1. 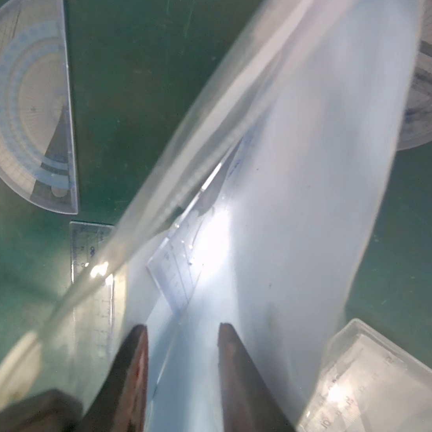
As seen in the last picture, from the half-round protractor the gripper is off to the right.
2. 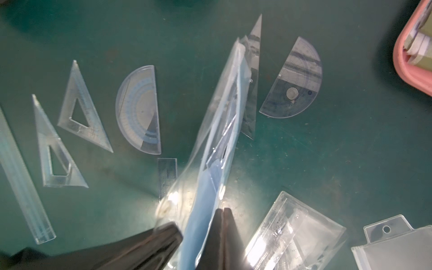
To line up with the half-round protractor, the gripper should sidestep right.
